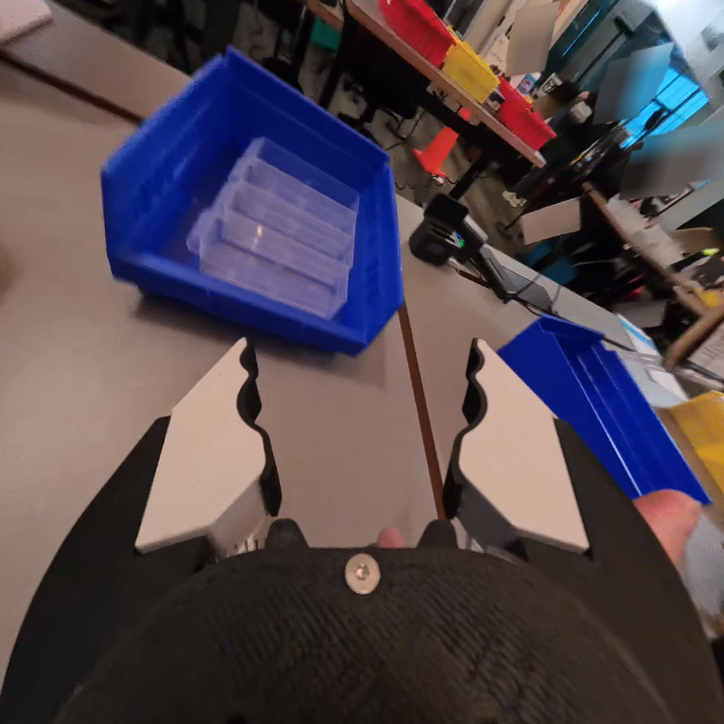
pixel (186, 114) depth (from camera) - 10 inches
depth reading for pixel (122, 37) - 58 inches
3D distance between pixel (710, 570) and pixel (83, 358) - 37 inches
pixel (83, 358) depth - 8 inches
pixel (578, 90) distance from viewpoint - 131 inches
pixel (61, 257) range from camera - 9 inches
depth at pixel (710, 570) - 21 inches
